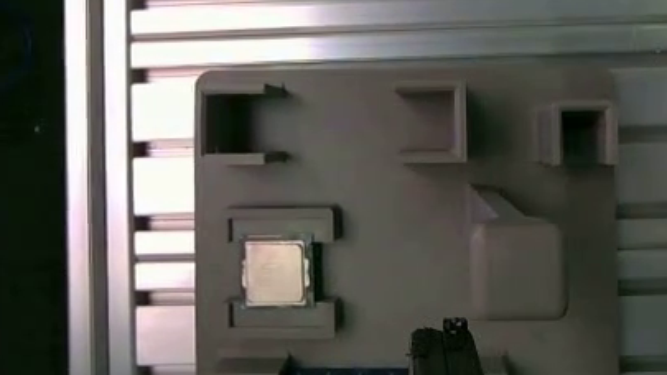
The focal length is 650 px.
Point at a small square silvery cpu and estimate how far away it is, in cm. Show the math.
Pixel: (277, 265)
Edges: (242, 273), (312, 273)
Span in the image = 312 - 242 = 70 px
Actual span ≈ 3.5 cm
Distance = focal length · actual span / span in the image = 650 · 3.5 / 70 = 32.5 cm
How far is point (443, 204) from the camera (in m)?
0.338
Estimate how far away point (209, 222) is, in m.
0.342
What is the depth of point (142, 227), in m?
0.352
